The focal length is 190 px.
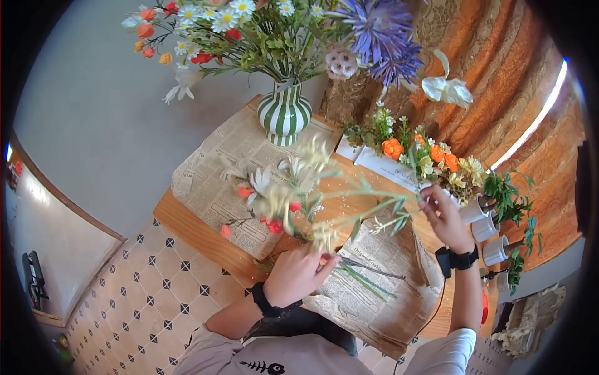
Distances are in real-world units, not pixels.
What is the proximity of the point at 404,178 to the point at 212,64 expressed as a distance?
1.992ft

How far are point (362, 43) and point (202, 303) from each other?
1.351m

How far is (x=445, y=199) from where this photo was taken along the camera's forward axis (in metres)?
0.282

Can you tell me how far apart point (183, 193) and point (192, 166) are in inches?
3.16

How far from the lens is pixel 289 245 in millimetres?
431

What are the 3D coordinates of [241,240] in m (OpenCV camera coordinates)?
(-0.133, 0.119, 0.415)

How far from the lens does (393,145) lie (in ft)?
1.561

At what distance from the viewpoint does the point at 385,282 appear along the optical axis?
41.2cm

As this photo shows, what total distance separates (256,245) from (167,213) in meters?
0.260

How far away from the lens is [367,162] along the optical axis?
0.559 m

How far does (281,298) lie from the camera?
0.912 feet

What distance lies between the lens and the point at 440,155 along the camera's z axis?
438mm

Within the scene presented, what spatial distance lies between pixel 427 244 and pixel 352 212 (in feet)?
0.979

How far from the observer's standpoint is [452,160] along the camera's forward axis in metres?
0.434

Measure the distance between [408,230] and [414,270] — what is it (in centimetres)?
11.9

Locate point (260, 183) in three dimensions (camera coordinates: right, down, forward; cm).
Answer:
(-9.0, -1.2, 43.7)

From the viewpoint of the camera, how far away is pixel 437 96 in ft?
0.693

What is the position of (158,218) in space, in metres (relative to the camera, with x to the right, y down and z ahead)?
(-0.388, 0.081, 0.414)
